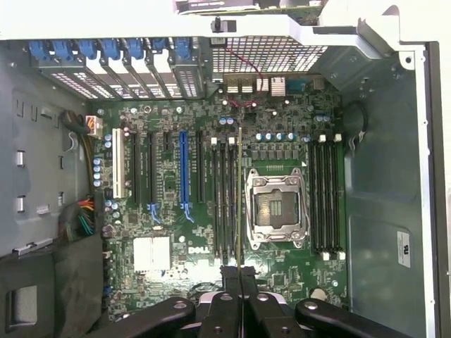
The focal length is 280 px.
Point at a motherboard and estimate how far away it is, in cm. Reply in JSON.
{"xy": [170, 160], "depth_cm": 35.5}
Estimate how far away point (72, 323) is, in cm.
26.1
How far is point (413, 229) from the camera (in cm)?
23.3
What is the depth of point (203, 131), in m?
0.357
